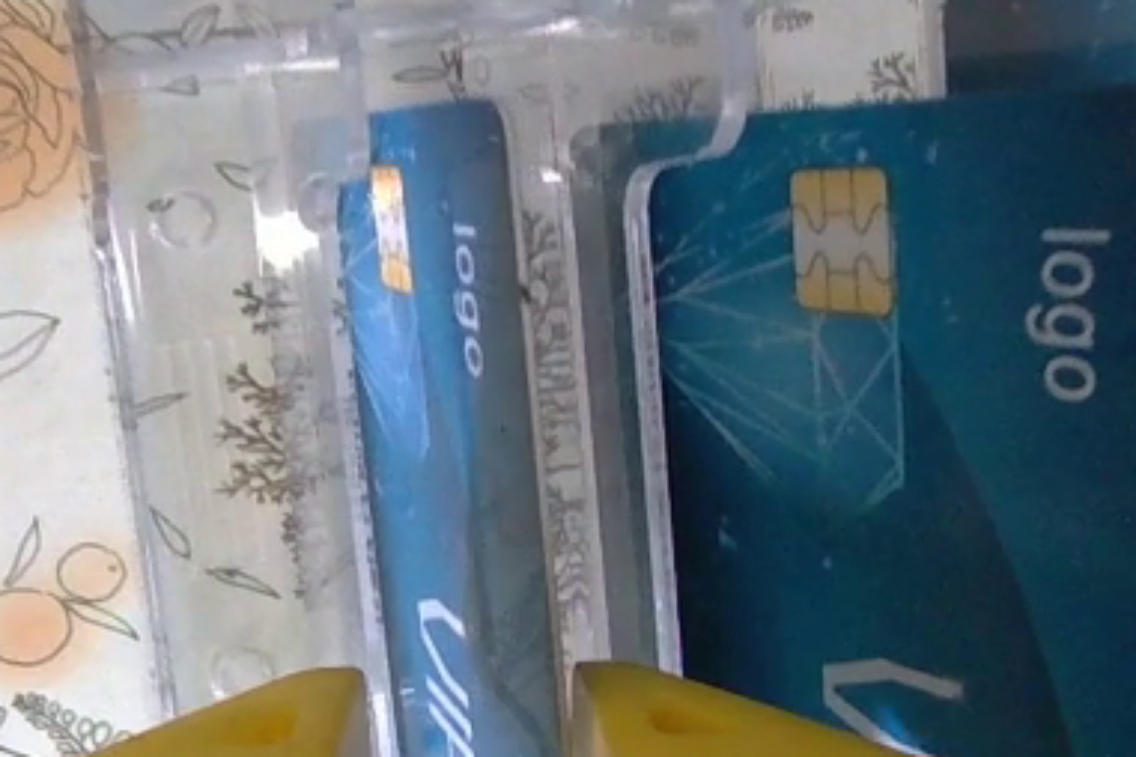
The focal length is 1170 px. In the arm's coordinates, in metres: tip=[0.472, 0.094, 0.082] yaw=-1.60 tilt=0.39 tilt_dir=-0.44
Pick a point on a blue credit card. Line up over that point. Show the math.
Blue credit card: pixel (433, 293)
Where the gripper would land: (452, 665)
Error right in the picture ≈ -0.001 m
Error up in the picture ≈ 0.034 m
Picture right, in the arm's axes = (cos(yaw), sin(yaw)) = (cos(-1.60), sin(-1.60)) = (-0.029, -1.000)
Picture up, in the arm's axes = (-sin(yaw), cos(yaw)) = (1.000, -0.029)
Move = error right * picture right + error up * picture up = -0.001 * (-0.029, -1.000) + 0.034 * (1.000, -0.029) = (0.034, 0.000) m
New position = tip + move = (0.472, 0.094) + (0.034, 0.000) = (0.506, 0.094) m
Length of the move = sqrt(0.034^2 + 0.000^2) = 0.034 m
Lined up to begin with (within 0.02 m)? 0.034 >= 0.02, so no
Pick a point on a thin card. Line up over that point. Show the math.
Thin card: pixel (949, 329)
Where the gripper would land: (452, 665)
Error right in the picture ≈ 0.031 m
Error up in the picture ≈ 0.032 m
Picture right, in the arm's axes = (cos(yaw), sin(yaw)) = (cos(-1.60), sin(-1.60)) = (-0.029, -1.000)
Picture up, in the arm's axes = (-sin(yaw), cos(yaw)) = (1.000, -0.029)
Move = error right * picture right + error up * picture up = 0.031 * (-0.029, -1.000) + 0.032 * (1.000, -0.029) = (0.031, -0.032) m
New position = tip + move = (0.472, 0.094) + (0.031, -0.032) = (0.503, 0.062) m
Length of the move = sqrt(0.031^2 + (-0.032)^2) = 0.045 m
Lined up to begin with (within 0.02 m)? 0.045 >= 0.02, so no
